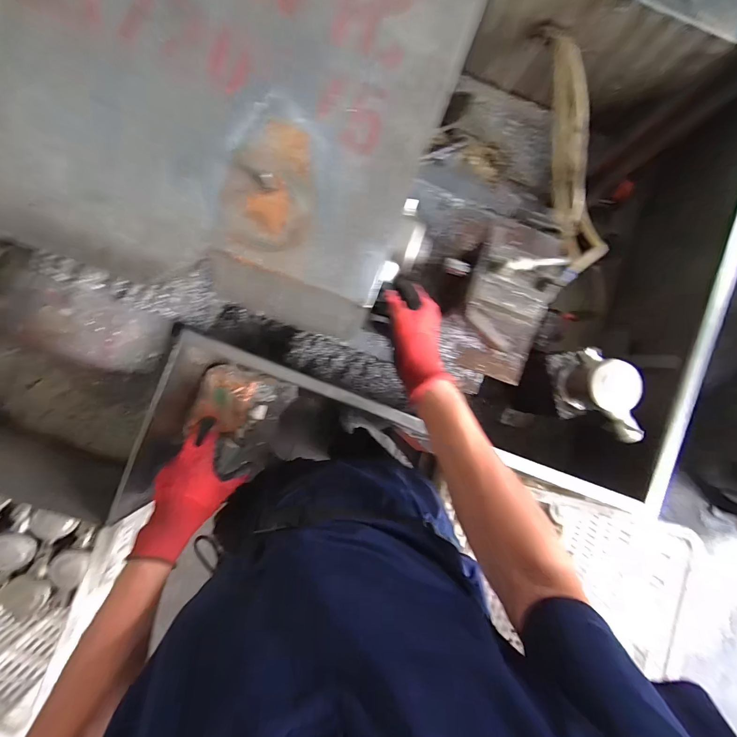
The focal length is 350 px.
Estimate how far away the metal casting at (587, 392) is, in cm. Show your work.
Endpoints: (545, 359), (641, 397)
True size ~ 16.1 cm
Apparent size = sqrt((641 - 545)**2 + (397 - 359)**2) = 103 px
Depth = focal length * true size / apparent size = 350 * 16.1 / 103 = 54.7 cm
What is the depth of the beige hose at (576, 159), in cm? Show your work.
Endpoints: (559, 33), (584, 271)
True size ~ 37.7 cm
Apparent size = sqrt((584 - 559)**2 + (271 - 33)**2) = 239 px
Depth = focal length * true size / apparent size = 350 * 37.7 / 239 = 55.2 cm
